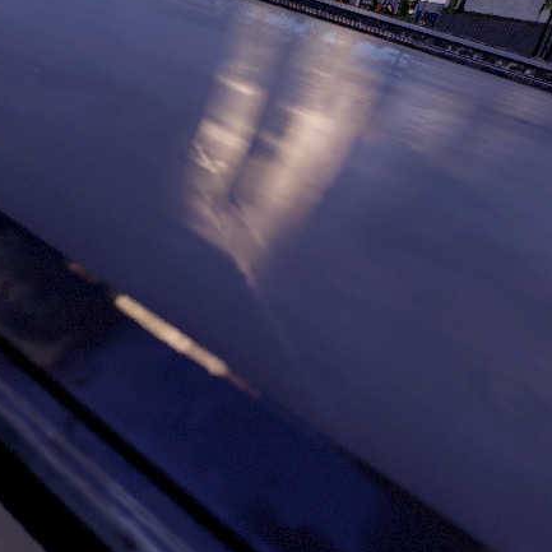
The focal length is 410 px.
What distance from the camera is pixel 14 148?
0.34m

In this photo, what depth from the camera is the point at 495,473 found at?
234mm

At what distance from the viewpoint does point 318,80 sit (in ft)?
3.06

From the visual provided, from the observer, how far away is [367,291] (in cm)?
33

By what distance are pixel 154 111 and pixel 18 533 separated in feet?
1.60

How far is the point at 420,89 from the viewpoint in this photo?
1.20 meters

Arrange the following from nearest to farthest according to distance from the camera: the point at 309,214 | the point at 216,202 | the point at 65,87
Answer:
1. the point at 216,202
2. the point at 309,214
3. the point at 65,87

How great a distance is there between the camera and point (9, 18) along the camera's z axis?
2.21 feet

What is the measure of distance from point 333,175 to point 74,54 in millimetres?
473

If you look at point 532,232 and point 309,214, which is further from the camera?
point 532,232

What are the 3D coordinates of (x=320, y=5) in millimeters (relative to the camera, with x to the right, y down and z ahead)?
(495, -3075, 4513)

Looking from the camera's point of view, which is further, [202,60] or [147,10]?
[147,10]

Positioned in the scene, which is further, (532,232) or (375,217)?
(532,232)

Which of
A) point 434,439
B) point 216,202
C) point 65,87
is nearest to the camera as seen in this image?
point 434,439

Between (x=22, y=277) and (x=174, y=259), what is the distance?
0.11m

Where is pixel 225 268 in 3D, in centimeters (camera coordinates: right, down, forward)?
(-4, -1, 30)

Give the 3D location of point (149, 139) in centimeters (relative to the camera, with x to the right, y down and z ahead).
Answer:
(-14, -15, 43)

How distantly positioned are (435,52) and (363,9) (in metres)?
5.35

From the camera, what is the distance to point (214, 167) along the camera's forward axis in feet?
1.39

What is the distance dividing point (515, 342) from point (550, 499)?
0.41 feet

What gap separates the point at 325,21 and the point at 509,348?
2647 millimetres

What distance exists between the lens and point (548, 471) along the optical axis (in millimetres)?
247

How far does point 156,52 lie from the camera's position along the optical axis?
2.47 ft
